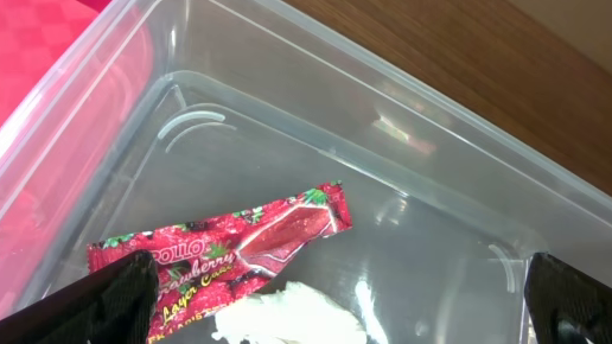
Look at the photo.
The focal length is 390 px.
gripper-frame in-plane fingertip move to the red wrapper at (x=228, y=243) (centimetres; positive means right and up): [-5.7, -6.1]
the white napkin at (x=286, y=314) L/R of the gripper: left
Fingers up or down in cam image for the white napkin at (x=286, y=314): down
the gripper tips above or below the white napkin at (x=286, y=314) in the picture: above
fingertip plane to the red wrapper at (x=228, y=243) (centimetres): 7.8
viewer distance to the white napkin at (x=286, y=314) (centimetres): 19.2
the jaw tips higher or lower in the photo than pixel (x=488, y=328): higher
